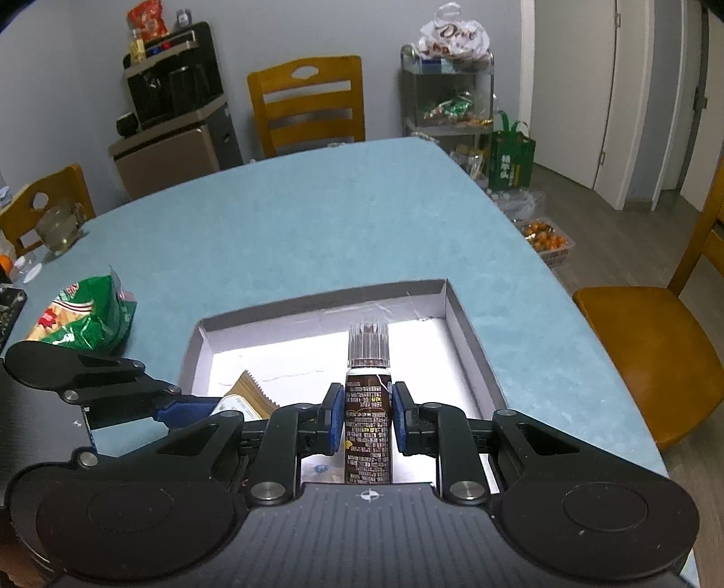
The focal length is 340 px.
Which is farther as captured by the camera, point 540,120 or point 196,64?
point 540,120

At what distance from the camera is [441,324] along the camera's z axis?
0.804 feet

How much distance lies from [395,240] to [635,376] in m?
0.59

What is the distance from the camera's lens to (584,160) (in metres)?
1.82

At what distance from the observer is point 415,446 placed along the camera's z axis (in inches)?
3.74

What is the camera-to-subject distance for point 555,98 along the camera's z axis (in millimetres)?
1732

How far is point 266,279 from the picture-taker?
30.9 cm

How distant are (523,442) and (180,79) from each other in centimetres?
140.2

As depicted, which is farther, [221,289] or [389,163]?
[389,163]

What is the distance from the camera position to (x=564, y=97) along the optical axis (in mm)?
1665

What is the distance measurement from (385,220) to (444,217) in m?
0.07

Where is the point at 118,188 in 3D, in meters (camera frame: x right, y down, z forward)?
(-1.270, -0.614, 1.252)

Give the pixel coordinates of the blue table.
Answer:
[316,217]

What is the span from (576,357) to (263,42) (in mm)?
1443

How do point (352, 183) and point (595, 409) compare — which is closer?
point (595, 409)

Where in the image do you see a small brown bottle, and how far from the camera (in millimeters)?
(368, 407), 118 millimeters

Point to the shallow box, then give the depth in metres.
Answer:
(470, 343), 0.203 metres

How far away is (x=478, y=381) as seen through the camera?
19.5cm

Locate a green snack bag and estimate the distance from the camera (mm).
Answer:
(86,316), 215 mm

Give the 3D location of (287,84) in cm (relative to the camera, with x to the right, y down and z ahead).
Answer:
(-30.6, -83.6, 100.9)

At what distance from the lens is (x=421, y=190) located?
0.40 meters
